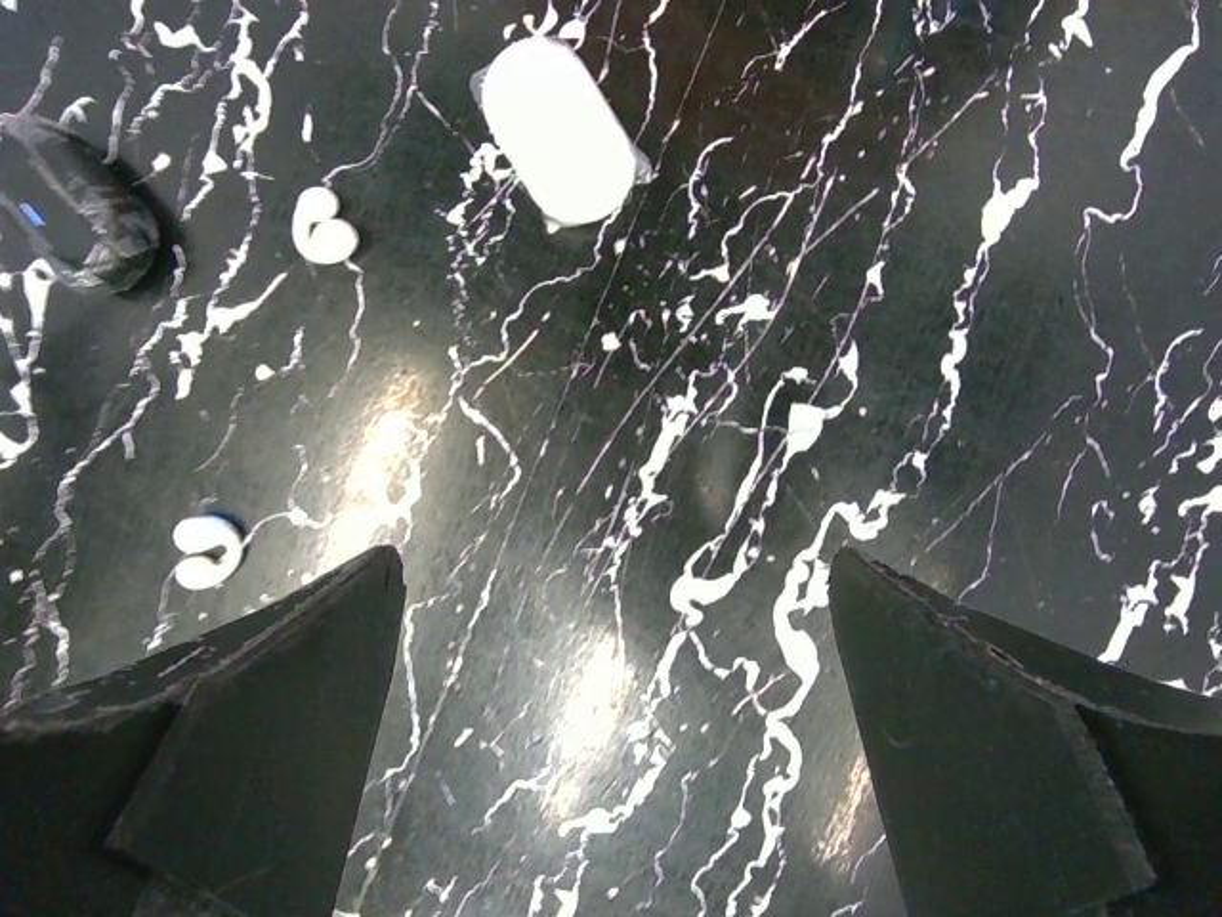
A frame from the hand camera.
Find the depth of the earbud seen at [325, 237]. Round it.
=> 28 centimetres
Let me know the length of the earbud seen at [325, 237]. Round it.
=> 3 centimetres
